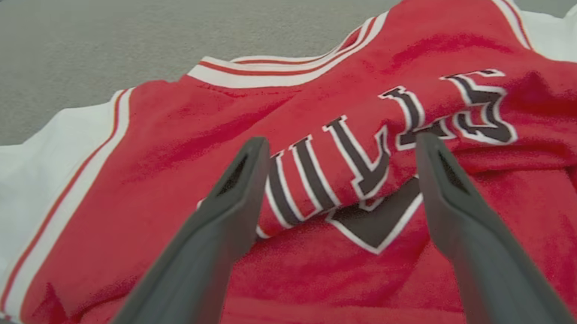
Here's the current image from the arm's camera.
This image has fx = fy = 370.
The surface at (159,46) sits 13.0 inches from the camera.
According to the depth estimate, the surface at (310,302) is 6.4 inches from the camera.
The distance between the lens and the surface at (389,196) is 6.5 inches.
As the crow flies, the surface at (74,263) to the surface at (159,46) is 8.4 inches.
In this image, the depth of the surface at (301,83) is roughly 9.0 inches.
